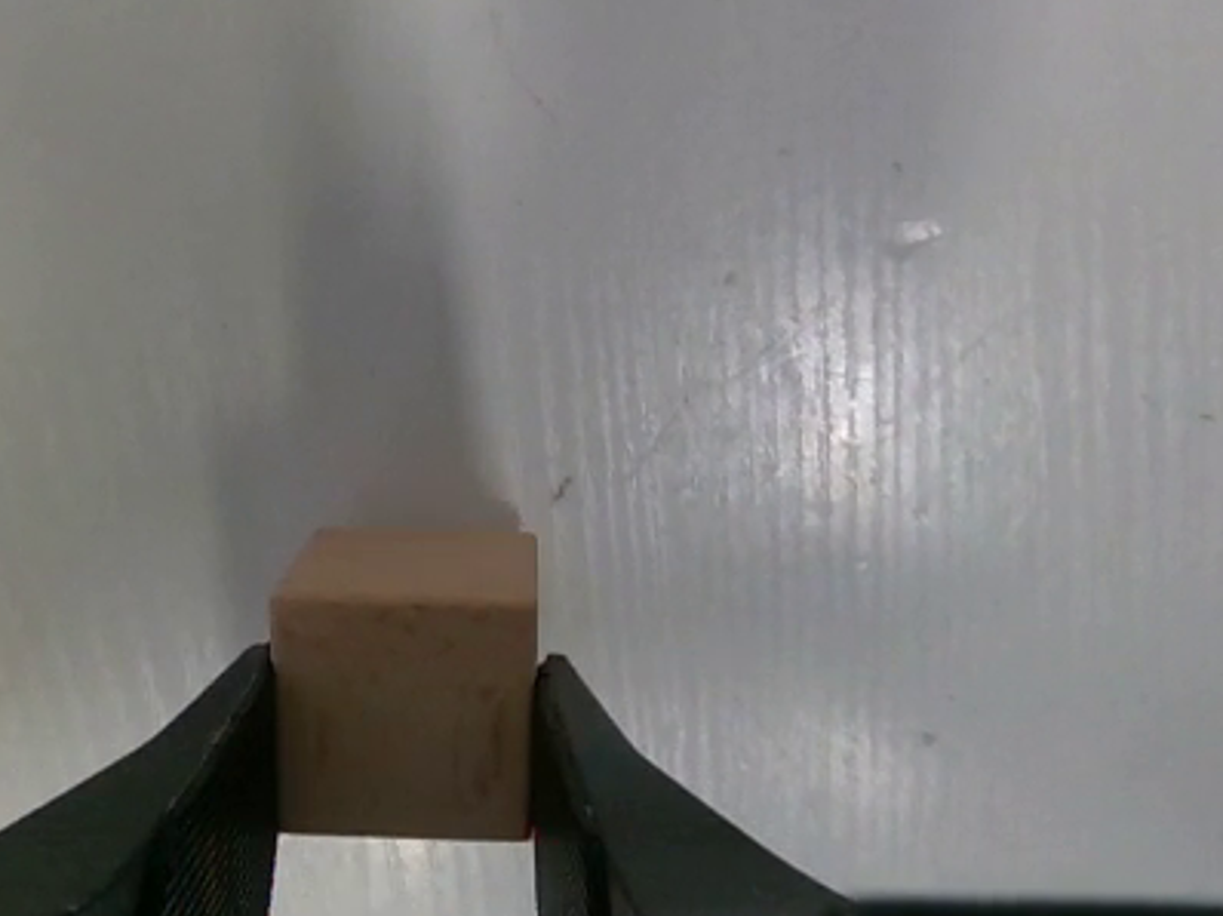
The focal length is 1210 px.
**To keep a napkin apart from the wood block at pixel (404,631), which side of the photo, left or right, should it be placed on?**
right

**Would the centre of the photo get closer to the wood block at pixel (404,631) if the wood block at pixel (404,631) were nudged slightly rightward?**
yes

